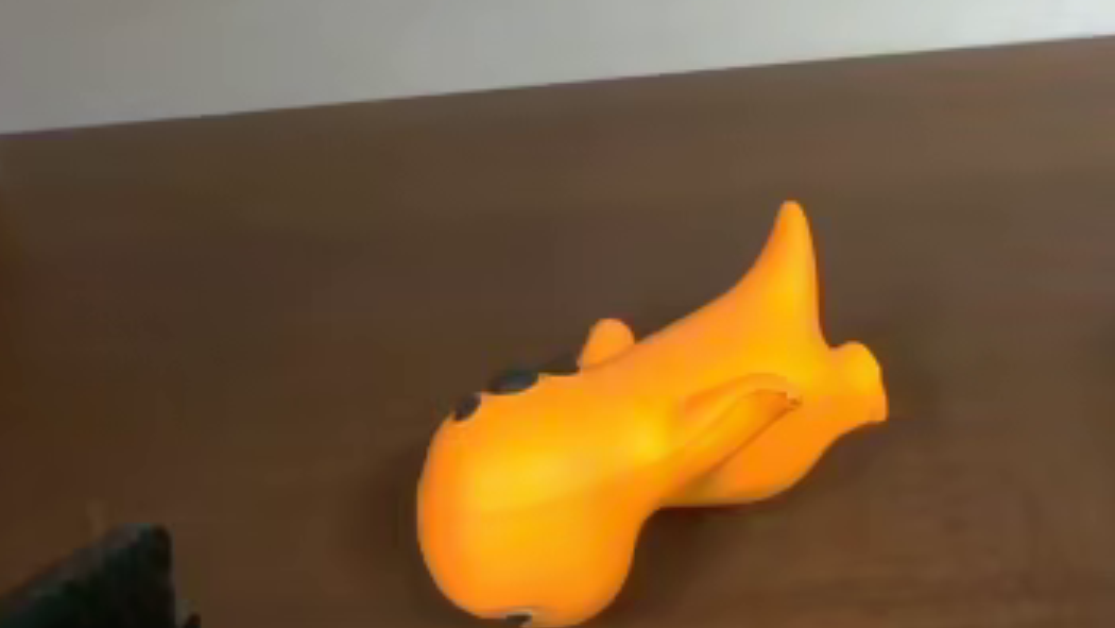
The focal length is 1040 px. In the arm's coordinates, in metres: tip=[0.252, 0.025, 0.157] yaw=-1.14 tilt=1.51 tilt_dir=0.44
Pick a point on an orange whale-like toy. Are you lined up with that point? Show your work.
Orange whale-like toy: at (619, 467)
Where the gripper would land if lowered straight down: below the image
Offset right in the image: about -0.032 m
Offset up in the image: about 0.138 m
Image right, in the arm's axes = (cos(yaw), sin(yaw)) = (cos(-1.14), sin(-1.14)) = (0.418, -0.909)
Image up, in the arm's axes = (-sin(yaw), cos(yaw)) = (0.909, 0.418)
Move = offset right * image right + offset up * image up = -0.032 * (0.418, -0.909) + 0.138 * (0.909, 0.418) = (0.112, 0.087) m
Target = tip + move = (0.252, 0.025) + (0.112, 0.087) = (0.364, 0.112) m
Length of the move = sqrt(0.112^2 + 0.087^2) = 0.142 m
Lined up (within 0.02 m)? 0.142 >= 0.02, so no
